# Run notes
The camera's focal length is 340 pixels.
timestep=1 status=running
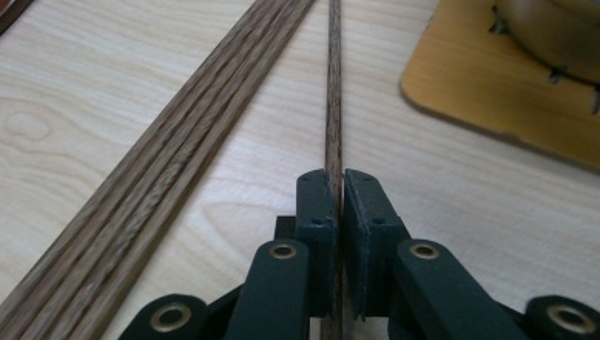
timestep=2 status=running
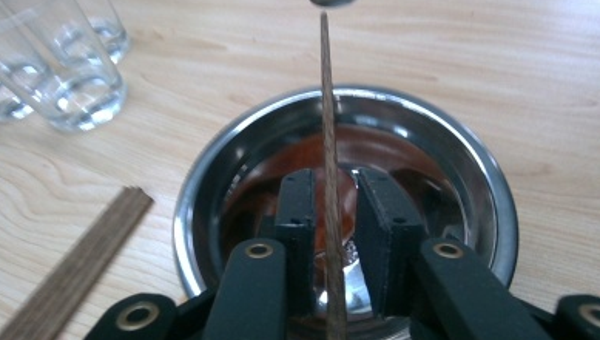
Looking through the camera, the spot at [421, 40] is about 26.7 cm away.
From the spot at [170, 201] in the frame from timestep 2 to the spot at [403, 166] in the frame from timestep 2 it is 14.0 cm.
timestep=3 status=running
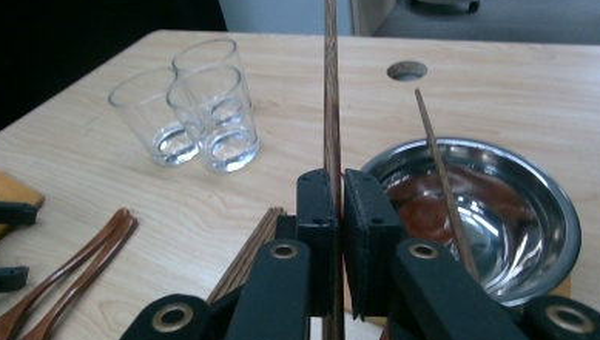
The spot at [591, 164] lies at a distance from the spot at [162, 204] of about 38.7 cm.
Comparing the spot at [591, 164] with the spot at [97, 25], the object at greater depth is the spot at [97, 25].
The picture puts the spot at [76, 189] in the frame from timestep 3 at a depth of 38.4 cm.
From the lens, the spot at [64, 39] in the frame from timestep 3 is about 129.5 cm away.
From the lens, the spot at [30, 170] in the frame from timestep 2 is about 24.0 cm away.
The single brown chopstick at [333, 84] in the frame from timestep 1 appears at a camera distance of 13.8 cm.
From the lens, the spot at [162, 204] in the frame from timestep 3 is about 33.8 cm away.
